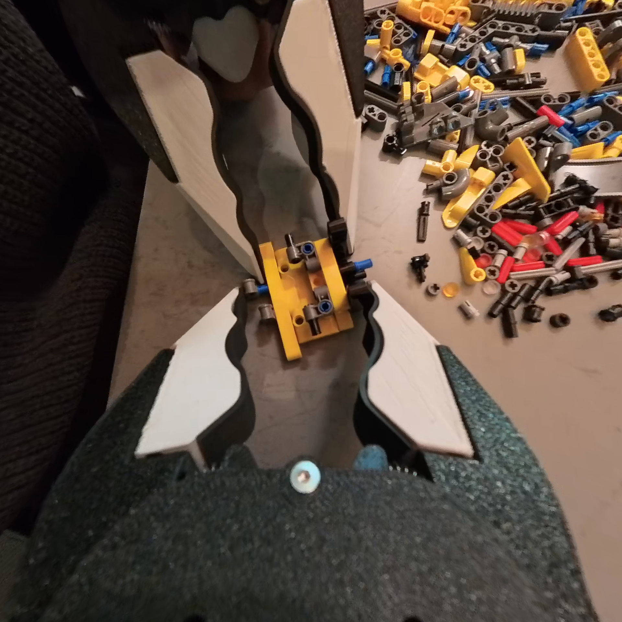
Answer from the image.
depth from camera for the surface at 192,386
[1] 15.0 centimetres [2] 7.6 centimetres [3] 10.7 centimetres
[2]
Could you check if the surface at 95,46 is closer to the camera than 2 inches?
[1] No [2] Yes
[1]
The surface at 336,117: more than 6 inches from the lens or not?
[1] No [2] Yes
[1]
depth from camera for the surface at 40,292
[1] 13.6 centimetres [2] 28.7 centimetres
[1]
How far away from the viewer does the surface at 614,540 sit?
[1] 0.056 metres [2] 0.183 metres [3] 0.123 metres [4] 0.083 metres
[3]
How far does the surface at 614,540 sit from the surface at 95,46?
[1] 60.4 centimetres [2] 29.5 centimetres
[2]
